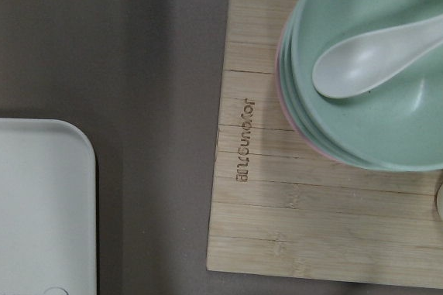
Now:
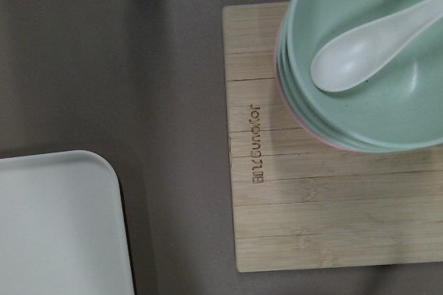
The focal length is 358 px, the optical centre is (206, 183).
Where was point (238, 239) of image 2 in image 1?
[212, 236]
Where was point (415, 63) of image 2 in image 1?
[422, 80]
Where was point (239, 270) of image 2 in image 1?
[208, 268]
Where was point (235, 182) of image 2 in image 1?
[217, 177]
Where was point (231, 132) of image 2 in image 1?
[221, 125]
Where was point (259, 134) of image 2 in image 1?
[249, 130]
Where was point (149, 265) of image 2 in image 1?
[115, 249]
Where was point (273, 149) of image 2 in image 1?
[262, 148]
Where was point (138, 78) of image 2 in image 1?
[130, 52]
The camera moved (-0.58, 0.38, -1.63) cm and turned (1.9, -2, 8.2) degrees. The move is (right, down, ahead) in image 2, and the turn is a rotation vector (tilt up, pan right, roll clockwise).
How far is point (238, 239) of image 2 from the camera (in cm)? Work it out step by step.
Same point in image 1: (212, 236)
Lens distortion: small
Corrected for the turn = (212, 236) rotated by (-1.9, 2, -8.2) degrees = (233, 246)
Shift in y = 246 - 239 = 7 px, too small to triangulate
Depth by eye ~ 33.1 cm
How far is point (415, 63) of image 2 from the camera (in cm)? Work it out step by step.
Same point in image 1: (422, 80)
Lens distortion: small
Corrected for the turn = (422, 80) rotated by (-1.9, 2, -8.2) degrees = (421, 60)
Shift in x = 421 - 415 = 6 px, too small to triangulate
Depth by eye ~ 25.6 cm
